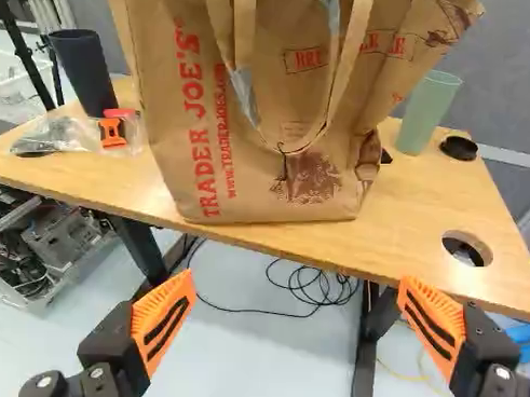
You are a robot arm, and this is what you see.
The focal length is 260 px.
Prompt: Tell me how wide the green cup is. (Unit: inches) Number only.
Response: 3.0

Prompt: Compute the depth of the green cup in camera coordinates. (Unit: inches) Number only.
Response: 20.8

